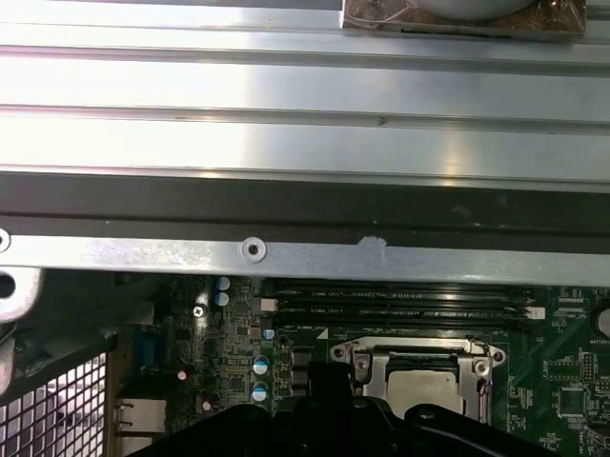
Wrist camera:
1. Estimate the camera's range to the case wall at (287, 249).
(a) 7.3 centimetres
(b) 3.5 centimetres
a
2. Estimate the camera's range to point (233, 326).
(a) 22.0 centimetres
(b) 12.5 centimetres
a
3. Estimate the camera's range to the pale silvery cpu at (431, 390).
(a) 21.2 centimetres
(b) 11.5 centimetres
a
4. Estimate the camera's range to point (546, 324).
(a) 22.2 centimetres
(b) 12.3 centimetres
a
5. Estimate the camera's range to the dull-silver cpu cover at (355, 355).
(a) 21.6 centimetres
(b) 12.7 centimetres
a
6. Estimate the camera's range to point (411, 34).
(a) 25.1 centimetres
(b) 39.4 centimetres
a
